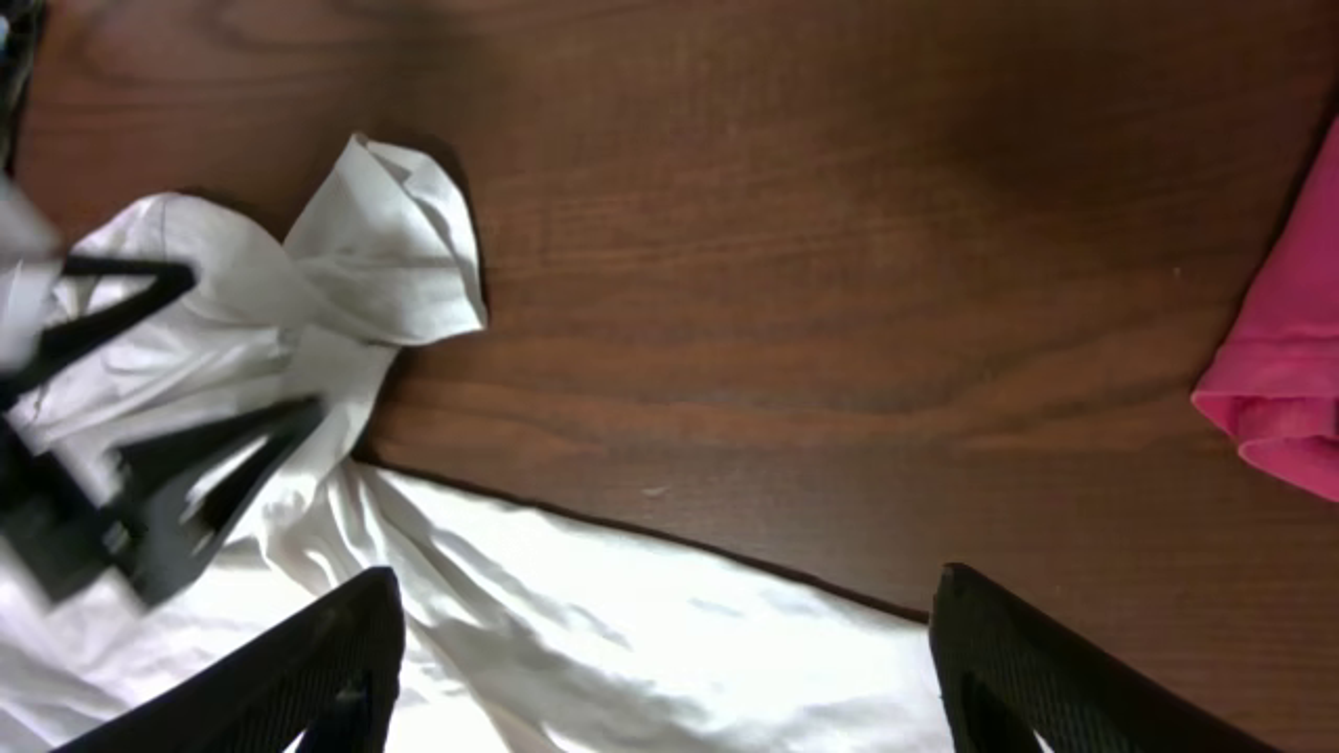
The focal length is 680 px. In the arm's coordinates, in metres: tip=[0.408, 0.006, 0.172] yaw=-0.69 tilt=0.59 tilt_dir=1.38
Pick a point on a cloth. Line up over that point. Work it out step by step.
Cloth: at (607, 641)
Going straight down, the gripper lands at: (808, 500)
Error right in the image ≈ -0.084 m
Error up in the image ≈ -0.062 m
Image right, in the arm's axes = (cos(yaw), sin(yaw)) = (cos(-0.69), sin(-0.69)) = (0.771, -0.637)
Image up, in the arm's axes = (-sin(yaw), cos(yaw)) = (0.637, 0.771)
Move = error right · image right + error up · image up = -0.084 · (0.771, -0.637) + (-0.062) · (0.637, 0.771) = (-0.104, 0.006) m
New position = tip + move = (0.408, 0.006) + (-0.104, 0.006) = (0.304, 0.012) m
Distance to move = √((-0.104)² + 0.006²) = 0.104 m
Lined up to begin with (within 0.02 m)? 0.104 ≥ 0.02, so no
